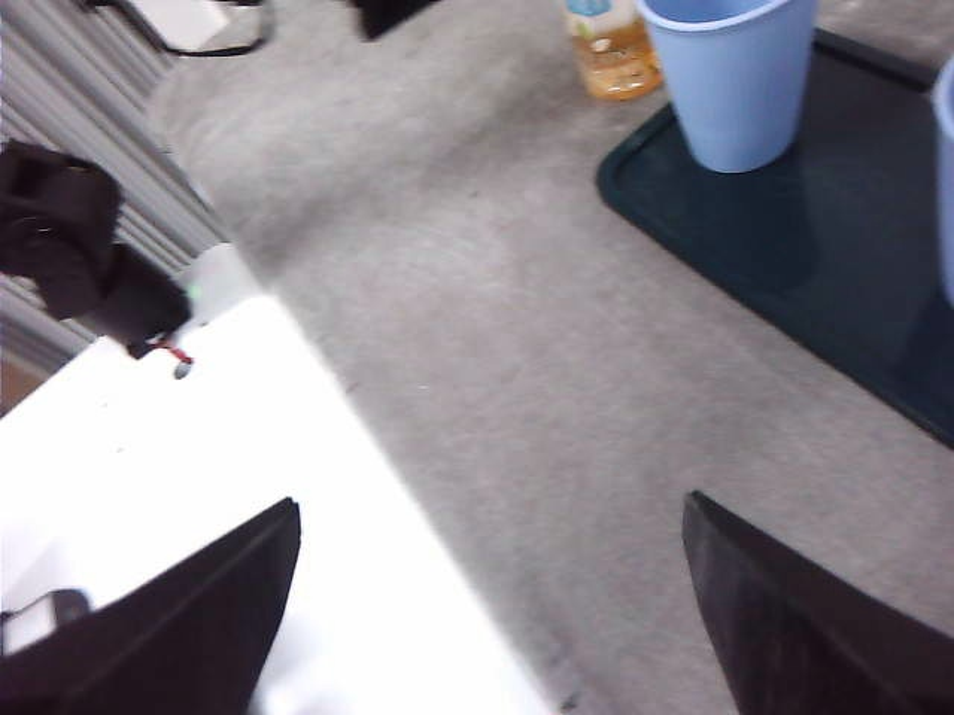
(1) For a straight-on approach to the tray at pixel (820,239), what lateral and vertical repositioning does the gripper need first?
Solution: Move 17cm to the right and 0cm up.
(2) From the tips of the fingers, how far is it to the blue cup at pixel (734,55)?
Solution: My estimate: 27cm.
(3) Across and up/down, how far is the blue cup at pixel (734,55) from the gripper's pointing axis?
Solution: It's 11cm to the right and 9cm up in the gripper's frame.
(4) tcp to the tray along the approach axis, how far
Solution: Still 23cm.
